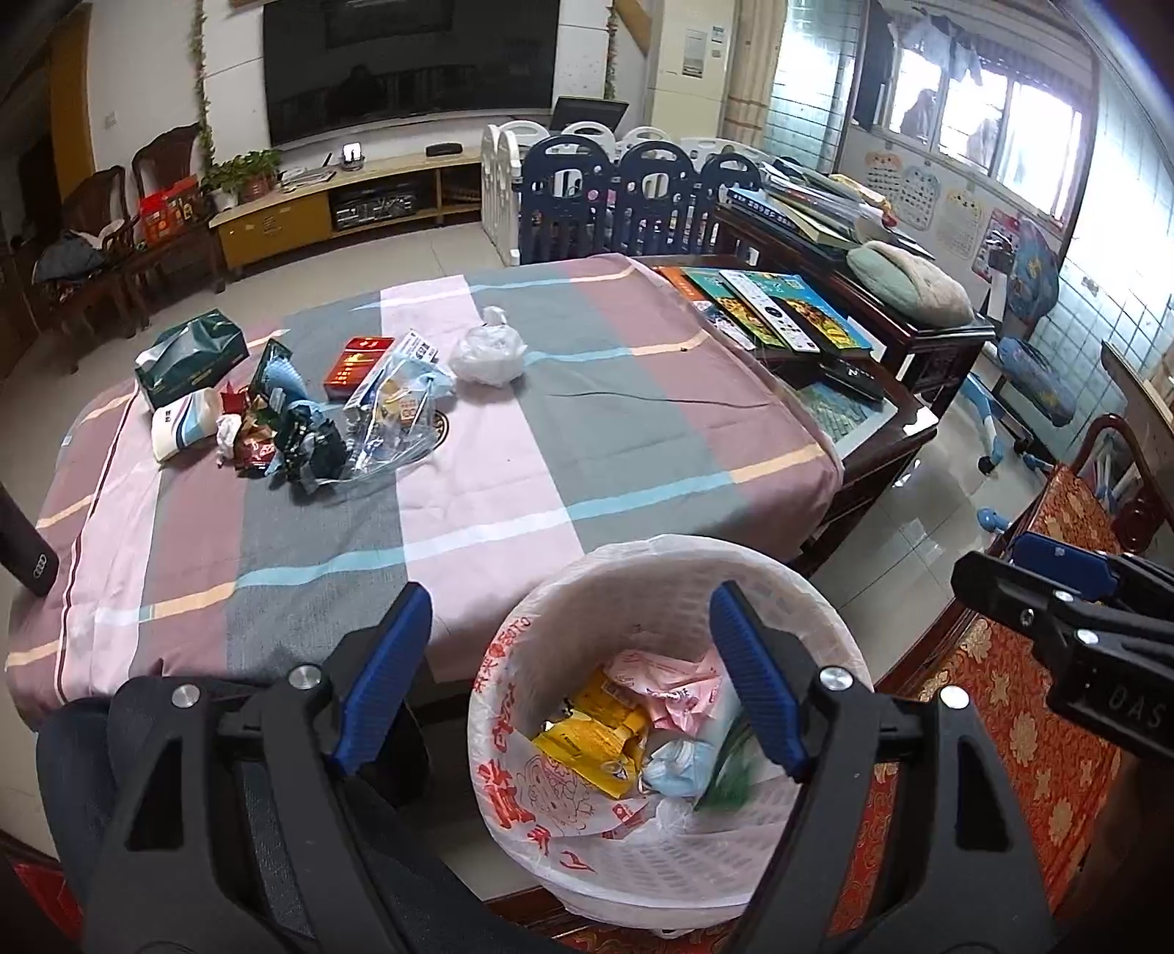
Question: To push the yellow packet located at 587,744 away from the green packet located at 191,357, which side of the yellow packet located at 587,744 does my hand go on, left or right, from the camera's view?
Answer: Left

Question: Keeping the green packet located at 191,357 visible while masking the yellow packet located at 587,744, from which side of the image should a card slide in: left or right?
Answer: Right

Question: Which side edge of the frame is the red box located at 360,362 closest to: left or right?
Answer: Left

